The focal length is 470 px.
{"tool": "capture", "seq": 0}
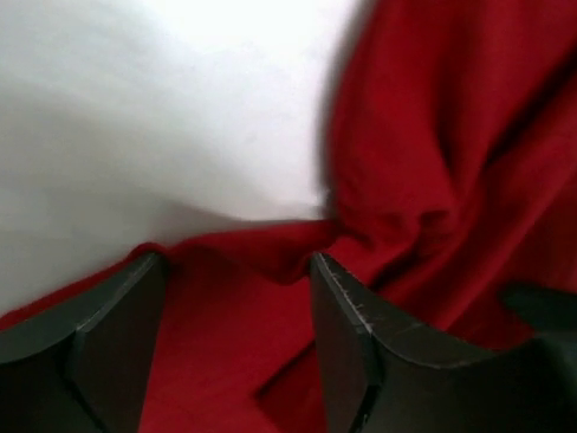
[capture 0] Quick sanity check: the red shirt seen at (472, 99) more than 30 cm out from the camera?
Nope

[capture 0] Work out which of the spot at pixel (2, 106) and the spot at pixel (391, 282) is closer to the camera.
spot at pixel (2, 106)

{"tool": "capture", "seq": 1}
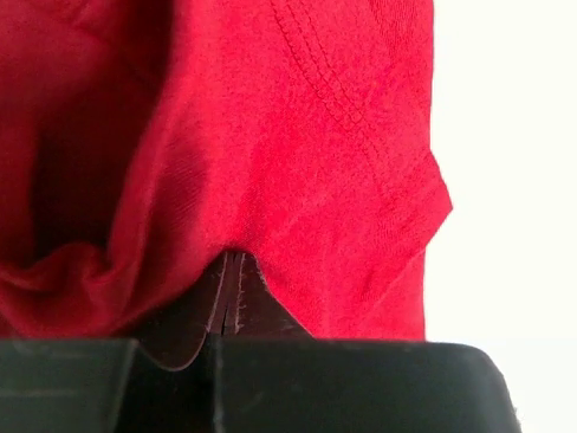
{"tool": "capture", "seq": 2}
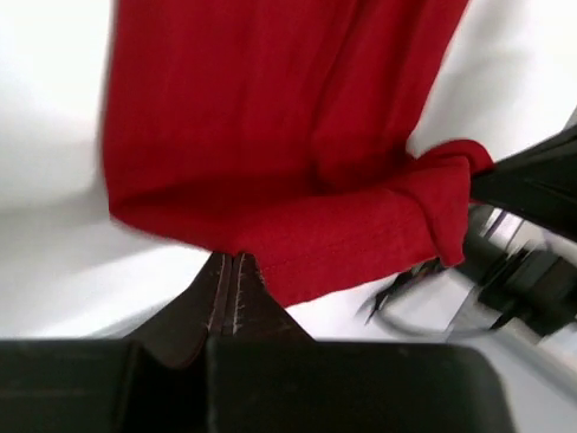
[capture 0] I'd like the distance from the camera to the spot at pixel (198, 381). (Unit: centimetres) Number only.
17.8

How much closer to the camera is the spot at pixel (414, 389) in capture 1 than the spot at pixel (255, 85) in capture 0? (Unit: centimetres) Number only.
9.5

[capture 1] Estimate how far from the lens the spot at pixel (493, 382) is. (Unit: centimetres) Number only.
3.4

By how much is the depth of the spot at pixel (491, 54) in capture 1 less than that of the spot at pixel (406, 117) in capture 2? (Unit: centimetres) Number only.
11.7

